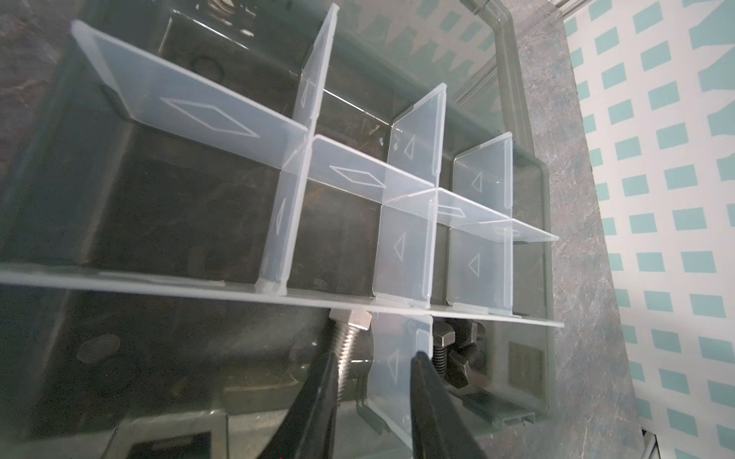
Question: How far from the camera would you say pixel 202,397 is, in centimetres?
Answer: 12.1cm

Question: Estimate depth: the shiny silver hex-head screw seen at 350,337. [centimetres]
Answer: 14.2cm

Question: Quick check: how far is pixel 399,127 from the shiny silver hex-head screw seen at 350,337, in centimetres?
Answer: 13.6cm

Question: I'd like the distance from the camera to the translucent dividers seen at 223,115. [centimetres]
Answer: 10.3cm

Question: Given pixel 613,319 and pixel 321,257, return the one closer to the camera.
Answer: pixel 321,257

Question: Please tell me whether pixel 399,127 or pixel 129,429 is farther from the camera.
Answer: pixel 399,127

Question: Estimate how far from the lens pixel 343,360 is. [centimetres]
Answer: 14.0cm

